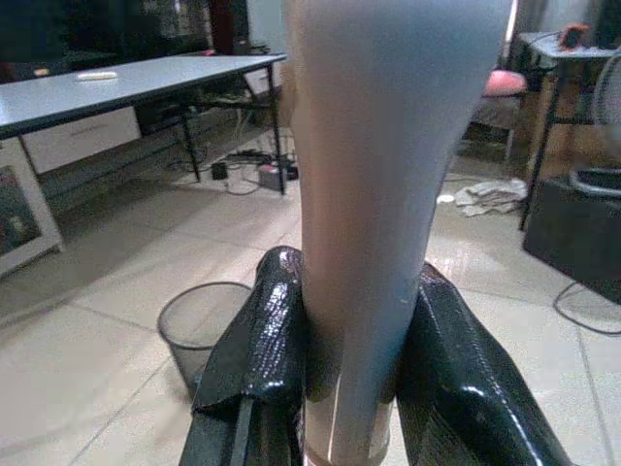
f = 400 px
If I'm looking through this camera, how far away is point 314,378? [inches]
2.9 inches.
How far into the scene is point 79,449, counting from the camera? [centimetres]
84.3 centimetres.
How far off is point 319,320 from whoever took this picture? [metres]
0.067 metres.
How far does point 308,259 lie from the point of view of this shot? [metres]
0.064 metres.
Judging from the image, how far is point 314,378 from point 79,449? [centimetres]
101.7 centimetres.
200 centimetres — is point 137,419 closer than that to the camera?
Yes.
